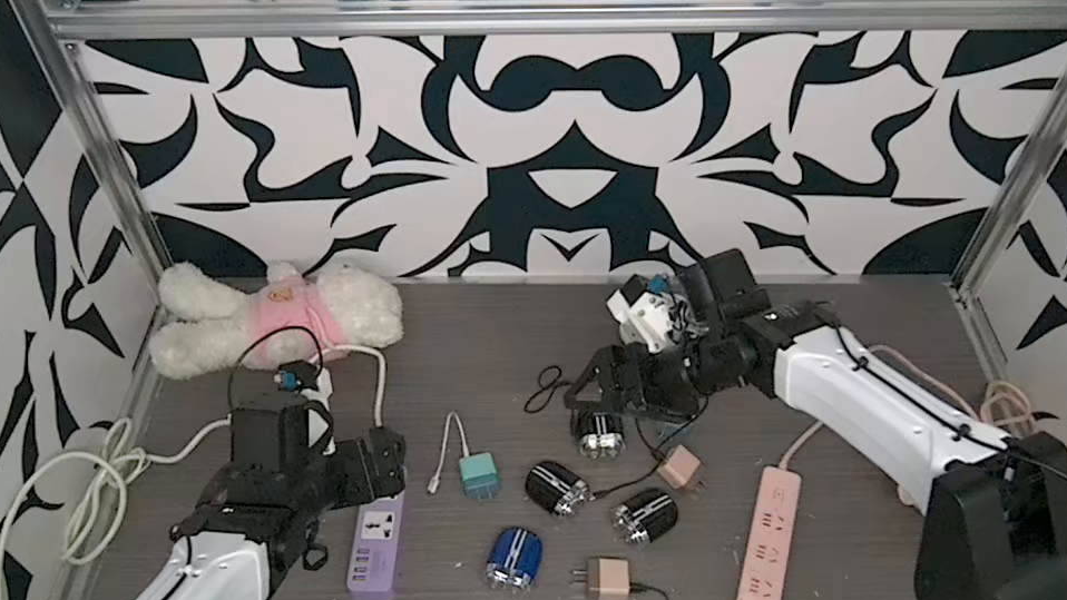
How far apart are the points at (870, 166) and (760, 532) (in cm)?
52.2
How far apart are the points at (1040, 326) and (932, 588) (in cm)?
71.7
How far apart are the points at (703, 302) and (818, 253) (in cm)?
54.2
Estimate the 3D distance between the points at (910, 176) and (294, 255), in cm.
86.4
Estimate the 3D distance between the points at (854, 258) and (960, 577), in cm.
80.6
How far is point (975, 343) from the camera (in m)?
1.199
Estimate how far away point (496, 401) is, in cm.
108.7
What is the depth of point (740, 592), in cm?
90.4
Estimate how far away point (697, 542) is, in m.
0.956
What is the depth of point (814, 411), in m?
0.658
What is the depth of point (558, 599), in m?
0.925
